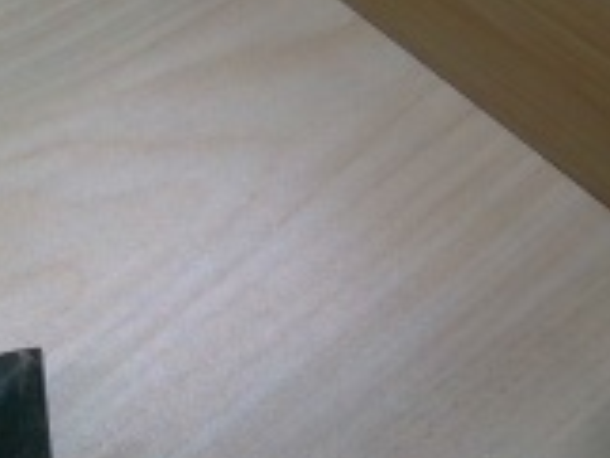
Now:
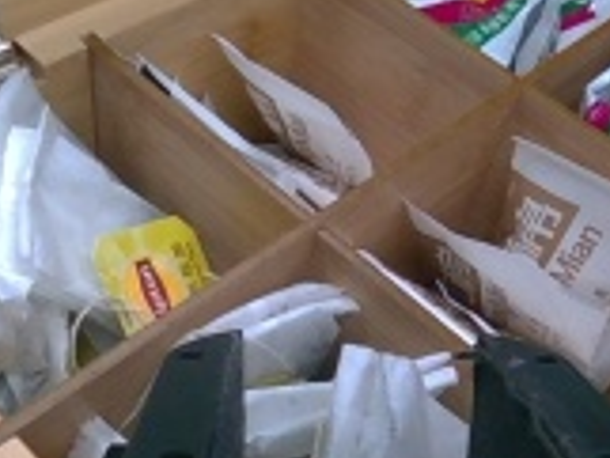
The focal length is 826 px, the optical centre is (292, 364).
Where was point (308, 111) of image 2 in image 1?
out of view
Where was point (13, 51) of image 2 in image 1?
out of view
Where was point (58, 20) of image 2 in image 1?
out of view
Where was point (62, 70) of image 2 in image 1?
out of view
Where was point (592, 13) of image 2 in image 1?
out of view
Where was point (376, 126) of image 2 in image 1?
out of view
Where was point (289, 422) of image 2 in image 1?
out of view
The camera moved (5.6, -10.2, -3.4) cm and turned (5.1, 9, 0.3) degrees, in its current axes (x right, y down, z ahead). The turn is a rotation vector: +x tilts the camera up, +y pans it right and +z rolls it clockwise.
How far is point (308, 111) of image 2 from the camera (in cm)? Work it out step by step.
Match in image 1: out of view, so can't triangulate
Estimated depth ≈ 19.7 cm
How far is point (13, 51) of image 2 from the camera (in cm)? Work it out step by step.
Match in image 1: out of view, so can't triangulate
Estimated depth ≈ 17.9 cm
